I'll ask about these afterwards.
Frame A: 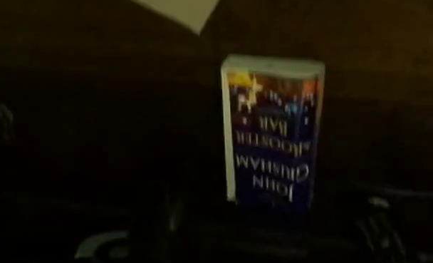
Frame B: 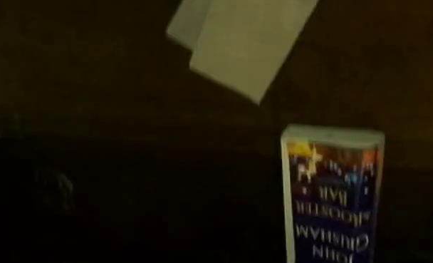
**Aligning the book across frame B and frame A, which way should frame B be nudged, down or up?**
up

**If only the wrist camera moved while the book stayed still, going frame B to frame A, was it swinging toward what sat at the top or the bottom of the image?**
the bottom

